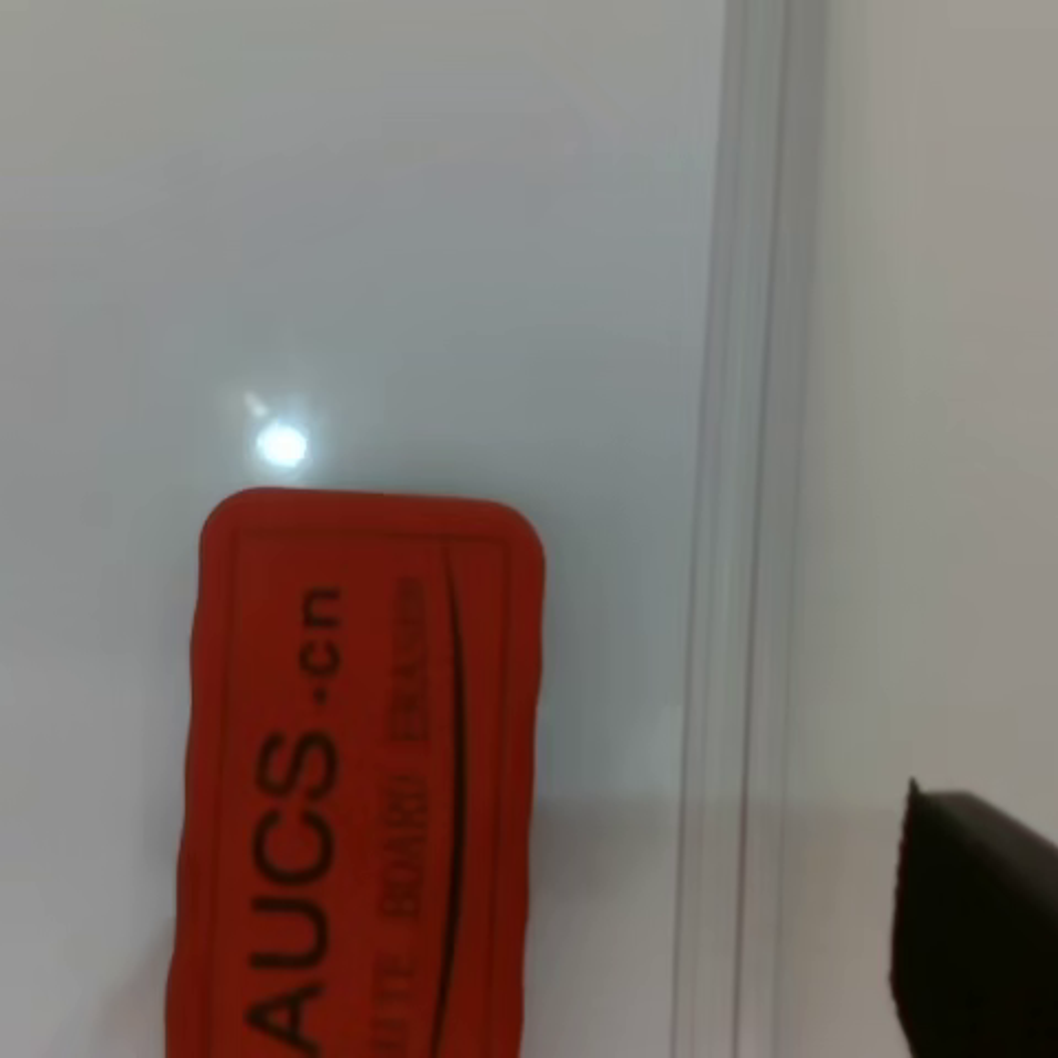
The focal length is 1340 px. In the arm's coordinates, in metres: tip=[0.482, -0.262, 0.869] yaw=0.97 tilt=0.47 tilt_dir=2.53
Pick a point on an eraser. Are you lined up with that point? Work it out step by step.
Eraser: at (364, 752)
Going straight down, the gripper lands at: (379, 757)
Error right in the picture ~ -0.003 m
Error up in the picture ~ 0.001 m
Picture right, in the arm's axes = (cos(yaw), sin(yaw)) = (cos(0.97), sin(0.97)) = (0.565, 0.825)
Picture up, in the arm's axes = (-sin(yaw), cos(yaw)) = (-0.825, 0.565)
Move = error right * picture right + error up * picture up = -0.003 * (0.565, 0.825) + 0.001 * (-0.825, 0.565) = (-0.003, -0.002) m
Target = tip + move = (0.482, -0.262) + (-0.003, -0.002) = (0.479, -0.264) m
Distance to move = sqrt((-0.003)**2 + (-0.002)**2) = 0.004 m
Lined up (within 0.02 m)? 0.004 < 0.02, so yes
